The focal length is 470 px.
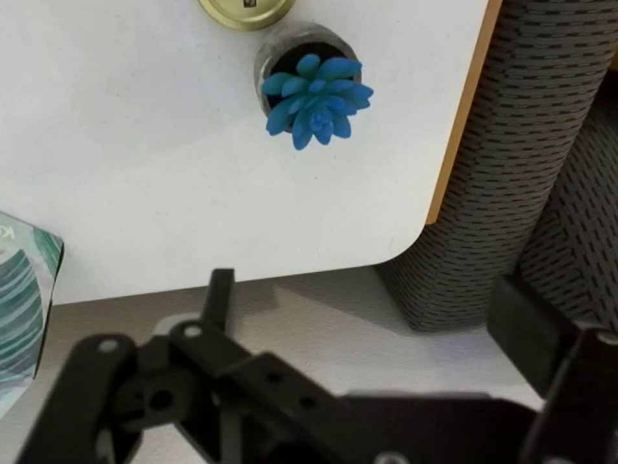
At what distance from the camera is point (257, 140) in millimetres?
346

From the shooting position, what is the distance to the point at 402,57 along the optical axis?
32.9 centimetres

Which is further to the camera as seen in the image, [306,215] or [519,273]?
[519,273]

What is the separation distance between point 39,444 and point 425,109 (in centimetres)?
33.8

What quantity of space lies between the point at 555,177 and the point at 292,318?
36.7 cm

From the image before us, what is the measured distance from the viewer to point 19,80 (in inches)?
11.04

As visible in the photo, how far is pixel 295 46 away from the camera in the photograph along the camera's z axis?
0.812ft

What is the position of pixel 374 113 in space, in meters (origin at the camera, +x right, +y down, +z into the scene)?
(0.048, -0.088, 0.353)

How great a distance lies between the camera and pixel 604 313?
53.7cm

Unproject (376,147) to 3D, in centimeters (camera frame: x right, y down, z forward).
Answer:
(5.3, -6.6, 37.4)

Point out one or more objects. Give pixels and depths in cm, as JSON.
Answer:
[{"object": "pot", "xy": [274, 54], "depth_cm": 25.3}]

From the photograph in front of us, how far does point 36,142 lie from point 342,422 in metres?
0.309

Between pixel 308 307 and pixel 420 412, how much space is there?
59.1 centimetres

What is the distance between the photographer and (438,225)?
0.554 meters

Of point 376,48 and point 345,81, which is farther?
point 376,48

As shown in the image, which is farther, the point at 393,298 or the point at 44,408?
the point at 393,298

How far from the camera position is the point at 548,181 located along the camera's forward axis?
52.7 centimetres

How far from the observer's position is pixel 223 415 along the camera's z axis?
95mm
